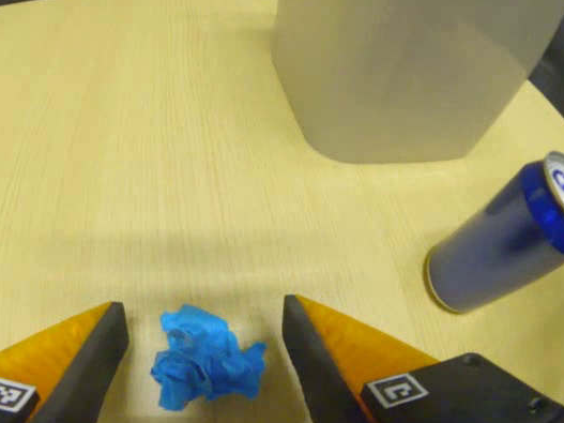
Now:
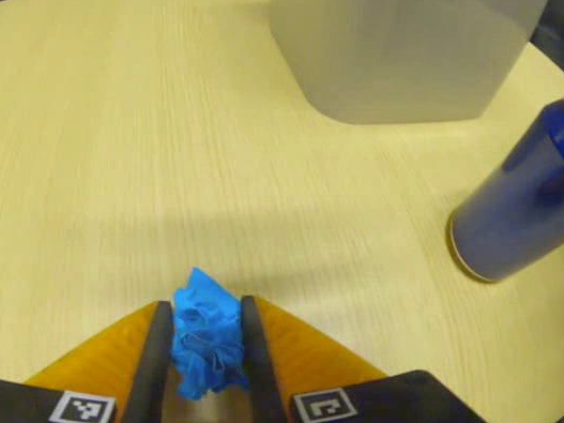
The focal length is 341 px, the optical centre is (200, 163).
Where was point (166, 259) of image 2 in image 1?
[167, 282]
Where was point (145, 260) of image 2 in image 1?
[145, 283]
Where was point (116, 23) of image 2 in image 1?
[121, 39]
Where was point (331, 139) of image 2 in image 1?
[323, 173]
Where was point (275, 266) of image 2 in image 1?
[267, 292]
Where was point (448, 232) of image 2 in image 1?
[426, 268]
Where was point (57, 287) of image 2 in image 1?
[61, 304]
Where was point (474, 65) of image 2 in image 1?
[466, 109]
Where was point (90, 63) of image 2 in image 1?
[95, 81]
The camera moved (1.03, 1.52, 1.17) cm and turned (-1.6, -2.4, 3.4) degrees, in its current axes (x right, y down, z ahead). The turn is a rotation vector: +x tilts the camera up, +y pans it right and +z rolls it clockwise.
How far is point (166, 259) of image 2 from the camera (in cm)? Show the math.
Match in image 1: (167, 282)
Lens distortion: too large to triangulate
Depth by eye ≈ 17.2 cm
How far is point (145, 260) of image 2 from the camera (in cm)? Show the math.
Match in image 1: (145, 283)
Lens distortion: too large to triangulate
Depth by eye ≈ 17.2 cm
